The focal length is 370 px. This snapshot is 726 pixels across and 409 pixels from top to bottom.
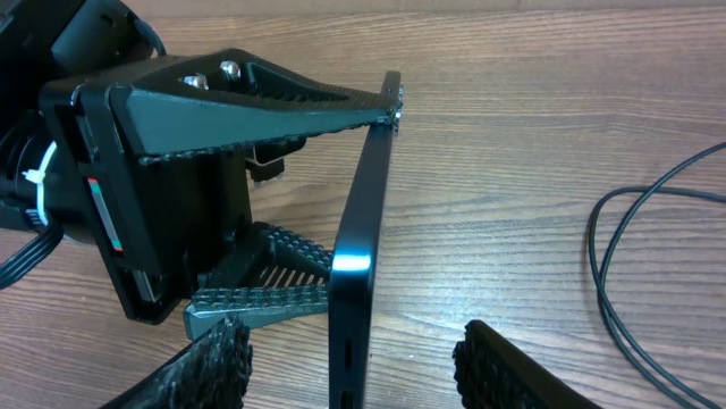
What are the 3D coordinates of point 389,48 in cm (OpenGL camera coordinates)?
(3.7, 19.1, -45.5)

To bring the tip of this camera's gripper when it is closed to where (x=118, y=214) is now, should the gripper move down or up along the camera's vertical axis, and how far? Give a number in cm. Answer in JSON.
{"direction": "up", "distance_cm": 3.1}

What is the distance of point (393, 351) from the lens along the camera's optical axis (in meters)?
0.314

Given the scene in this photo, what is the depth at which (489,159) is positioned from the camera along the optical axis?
37.5 cm

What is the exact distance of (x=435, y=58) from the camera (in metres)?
0.438

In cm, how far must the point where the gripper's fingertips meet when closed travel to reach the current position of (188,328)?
8.8

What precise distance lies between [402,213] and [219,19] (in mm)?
395

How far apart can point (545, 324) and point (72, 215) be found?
12.88 inches

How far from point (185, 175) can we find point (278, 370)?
237 mm

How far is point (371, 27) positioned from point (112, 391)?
0.485 metres

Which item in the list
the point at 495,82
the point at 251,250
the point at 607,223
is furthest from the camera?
the point at 495,82

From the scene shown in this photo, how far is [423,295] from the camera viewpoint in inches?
12.95

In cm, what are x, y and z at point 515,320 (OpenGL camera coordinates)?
(13.2, -10.0, -31.0)

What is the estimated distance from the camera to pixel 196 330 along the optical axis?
0.147 metres

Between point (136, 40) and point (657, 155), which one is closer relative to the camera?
point (136, 40)

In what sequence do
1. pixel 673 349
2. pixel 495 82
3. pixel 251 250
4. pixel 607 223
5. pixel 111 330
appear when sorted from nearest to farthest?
pixel 251 250 < pixel 673 349 < pixel 607 223 < pixel 111 330 < pixel 495 82

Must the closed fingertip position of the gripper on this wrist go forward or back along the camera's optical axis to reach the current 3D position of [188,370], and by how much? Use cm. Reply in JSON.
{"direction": "back", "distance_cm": 3.0}

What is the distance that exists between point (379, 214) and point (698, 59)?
1.633 ft

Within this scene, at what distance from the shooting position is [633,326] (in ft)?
0.970

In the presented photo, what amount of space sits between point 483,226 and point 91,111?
315mm

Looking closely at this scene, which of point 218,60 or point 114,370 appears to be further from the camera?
point 114,370

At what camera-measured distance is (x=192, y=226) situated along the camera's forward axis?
0.497ft

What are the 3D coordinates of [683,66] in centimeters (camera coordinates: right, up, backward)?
(34.3, 14.5, -38.7)

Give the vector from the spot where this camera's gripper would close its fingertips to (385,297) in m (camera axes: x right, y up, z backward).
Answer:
(0.023, -0.050, -0.239)

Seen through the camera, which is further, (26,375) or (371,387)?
(26,375)

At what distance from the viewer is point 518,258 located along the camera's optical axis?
0.330 metres

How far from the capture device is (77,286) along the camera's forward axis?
37.9 centimetres
